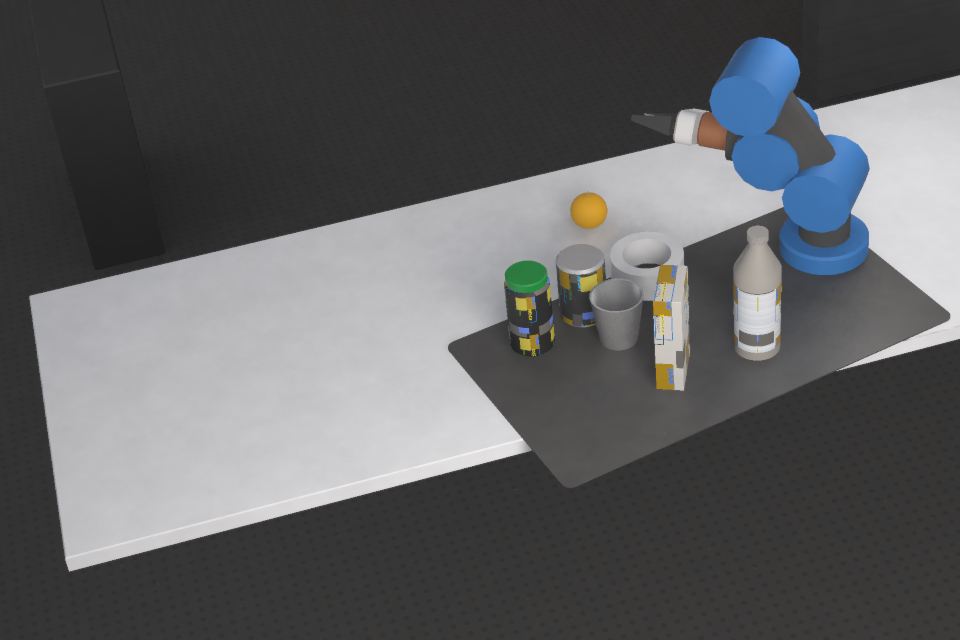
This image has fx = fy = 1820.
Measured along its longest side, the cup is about 0.1 m.
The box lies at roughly 2.6 m from the camera.
